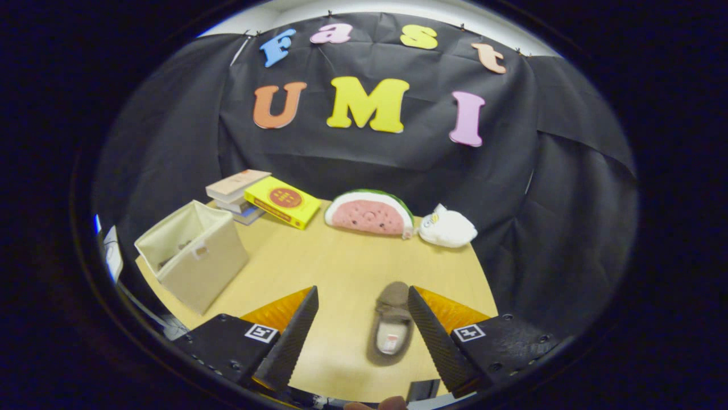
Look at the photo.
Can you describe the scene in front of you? I see a light wooden table with an open fabric storage box, a small stack of books or boxes, a watermelon-slice plush, a white plush toy and a single slipper-like shoe. Behind it hangs a dark cloth with colourful letters spelling 'Fast UMI'. Two gripper fingers reach in from the bottom of the view.
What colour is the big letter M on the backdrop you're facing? The letter M is yellow.
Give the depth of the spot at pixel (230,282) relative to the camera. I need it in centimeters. Approximately 34.2 cm.
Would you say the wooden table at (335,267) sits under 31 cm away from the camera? Nope.
